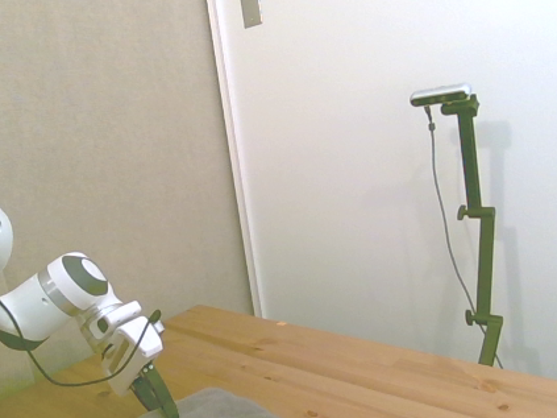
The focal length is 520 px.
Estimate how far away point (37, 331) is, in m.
0.828
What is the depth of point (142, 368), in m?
0.873
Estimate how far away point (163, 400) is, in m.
0.870
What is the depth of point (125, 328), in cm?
84.4
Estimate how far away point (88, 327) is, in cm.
89.6
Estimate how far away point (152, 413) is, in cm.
90.4
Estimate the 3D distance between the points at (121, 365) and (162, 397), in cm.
9.8
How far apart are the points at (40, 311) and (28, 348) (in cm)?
7.2
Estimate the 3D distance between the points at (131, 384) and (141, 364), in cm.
8.7
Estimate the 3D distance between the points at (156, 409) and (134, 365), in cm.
9.6
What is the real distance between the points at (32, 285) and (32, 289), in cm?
0.7
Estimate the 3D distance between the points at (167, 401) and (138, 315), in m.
0.151
